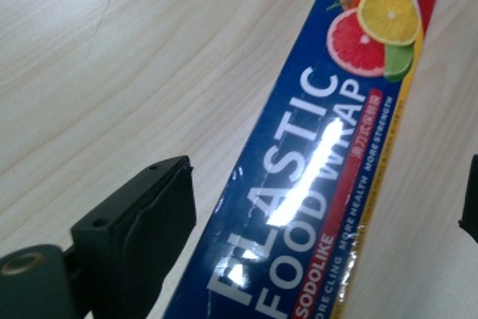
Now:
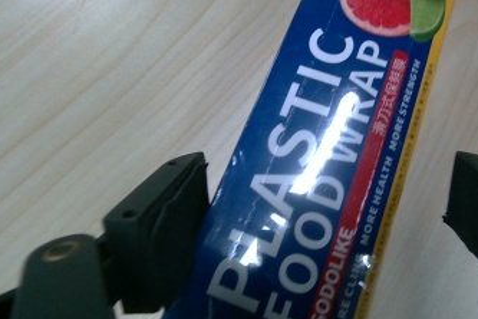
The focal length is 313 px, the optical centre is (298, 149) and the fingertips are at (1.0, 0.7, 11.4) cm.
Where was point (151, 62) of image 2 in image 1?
[156, 86]
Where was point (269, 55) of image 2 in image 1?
[264, 84]
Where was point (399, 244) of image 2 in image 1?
[376, 257]
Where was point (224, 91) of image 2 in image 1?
[222, 114]
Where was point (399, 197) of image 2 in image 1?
[372, 210]
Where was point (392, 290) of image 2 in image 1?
[368, 299]
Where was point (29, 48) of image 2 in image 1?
[43, 68]
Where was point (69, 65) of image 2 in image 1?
[80, 85]
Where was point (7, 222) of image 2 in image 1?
[12, 228]
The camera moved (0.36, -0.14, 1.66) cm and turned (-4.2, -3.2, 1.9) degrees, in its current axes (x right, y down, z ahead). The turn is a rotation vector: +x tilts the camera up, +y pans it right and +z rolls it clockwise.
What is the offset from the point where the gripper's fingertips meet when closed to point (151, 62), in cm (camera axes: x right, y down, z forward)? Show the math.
In image 1: (156, 86)
Lens distortion: small
Without the rotation = (156, 86) rotated by (4.2, 3.2, -1.9) degrees = (172, 68)
Parallax in x = 172 - 151 = 21 px
Pixels from centre = 172 - 298 = -126 px
Depth = (focal length * move right - pixels from centre * move ahead) / parallax = (313 * 0.36 - (-126) * 1.66) / 21 = (112.68 - (-209.16)) / 21 = 321.84 / 21 = 15.3 cm
Right of the camera = (x - centre x) * depth / focal length = (151 - 298) * 15.3 / 313 = -7.2 cm
Down from the camera = (y - centre y) * depth / focal length = (62 - 149) * 15.3 / 313 = -4.3 cm
From the fingertips = (right, down, depth) - fingertips = (-7.2, -4.3, 15.3) - (1.0, 0.7, 11.4) = (-8.2, -5.0, 3.9) cm
Would the fingertips close on that exact spot? no
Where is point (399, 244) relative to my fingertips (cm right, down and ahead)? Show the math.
In image 1: (376, 257)
Lens distortion: small
Without the rotation = (376, 257) rotated by (4.2, 3.2, -1.9) degrees = (396, 231)
Parallax in y = 231 - 244 = -13 px
Pixels from centre = 231 - 149 = 82 px
Depth = (focal length * move down - pixels from centre * move ahead) / parallax = (313 * (-0.14) - 82 * 1.66) / (-13) = (-43.82 - 136.12) / (-13) = -179.94 / (-13) = 13.8 cm
Right of the camera = (x - centre x) * depth / focal length = (399 - 298) * 13.8 / 313 = 4.5 cm
Down from the camera = (y - centre y) * depth / focal length = (244 - 149) * 13.8 / 313 = 4.2 cm
From the fingertips = (right, down, depth) - fingertips = (4.5, 4.2, 13.8) - (1.0, 0.7, 11.4) = (3.5, 3.5, 2.4) cm
Would the fingertips close on that exact spot? no
